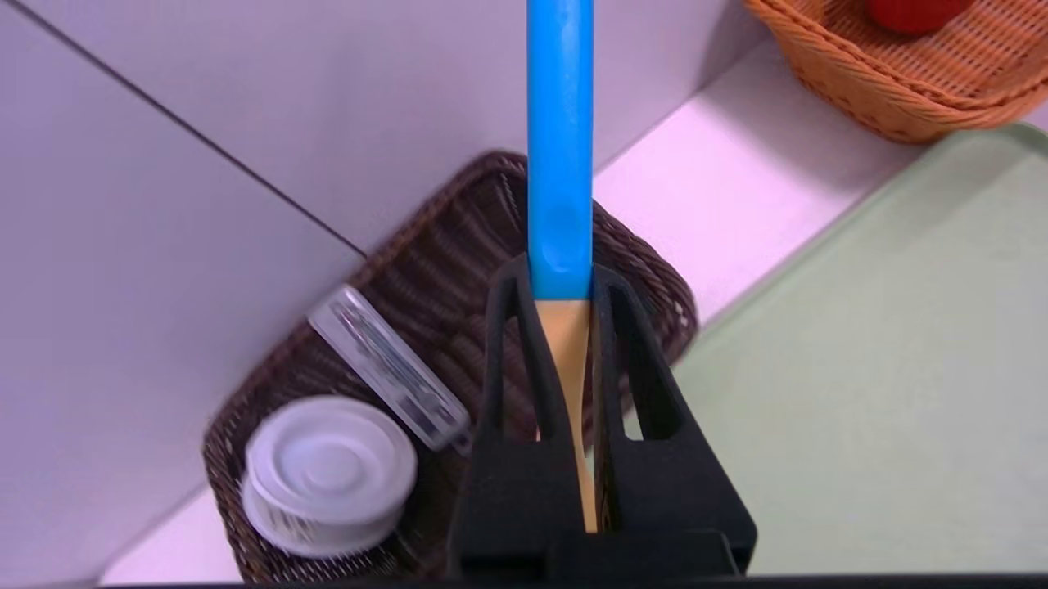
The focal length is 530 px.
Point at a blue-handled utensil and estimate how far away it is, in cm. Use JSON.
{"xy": [561, 163], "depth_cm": 11.7}
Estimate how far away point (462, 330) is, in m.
0.429
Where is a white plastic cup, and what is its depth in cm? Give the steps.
Pixel: (328, 470)
Opposite edges: (245, 463), (411, 491)
Size in pixels = sqrt((411 - 245)**2 + (491 - 463)**2) = 168 px
Actual size ~ 10.6 cm
Depth = focal length * actual size / size in pixels = 530 * 10.6 / 168 = 33.4 cm
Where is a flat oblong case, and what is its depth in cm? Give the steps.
Pixel: (392, 364)
Opposite edges: (376, 394), (417, 355)
Size in pixels = sqrt((417 - 376)**2 + (394 - 355)**2) = 57 px
Actual size ~ 3.7 cm
Depth = focal length * actual size / size in pixels = 530 * 3.7 / 57 = 34.4 cm
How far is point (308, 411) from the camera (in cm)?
37.0
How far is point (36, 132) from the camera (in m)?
0.217
